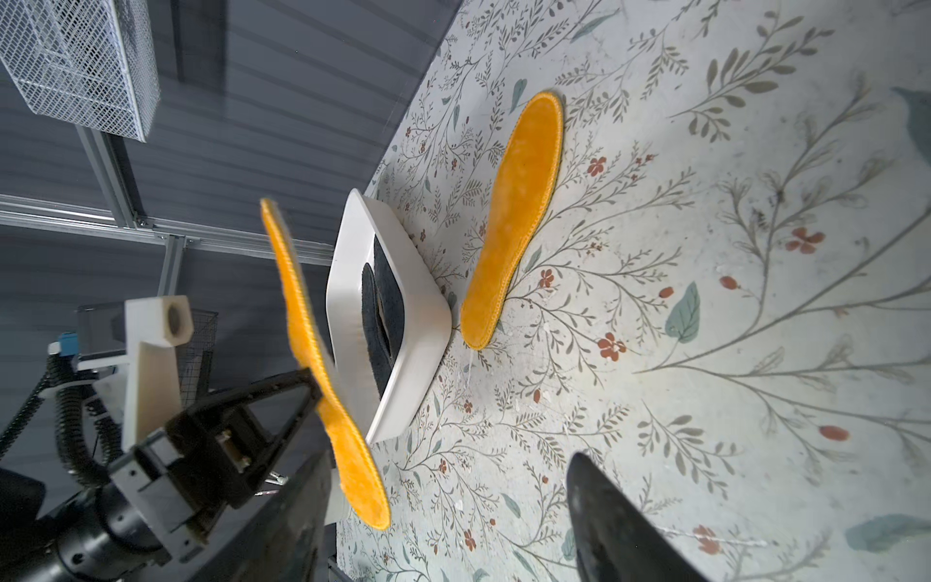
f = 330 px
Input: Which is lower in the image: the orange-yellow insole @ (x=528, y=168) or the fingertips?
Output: The fingertips
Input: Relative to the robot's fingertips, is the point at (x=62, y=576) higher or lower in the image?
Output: Lower
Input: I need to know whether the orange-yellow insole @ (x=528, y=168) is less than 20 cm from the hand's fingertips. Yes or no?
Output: No
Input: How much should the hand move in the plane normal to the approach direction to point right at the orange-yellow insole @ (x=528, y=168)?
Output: 6.8 cm right, 4.4 cm up
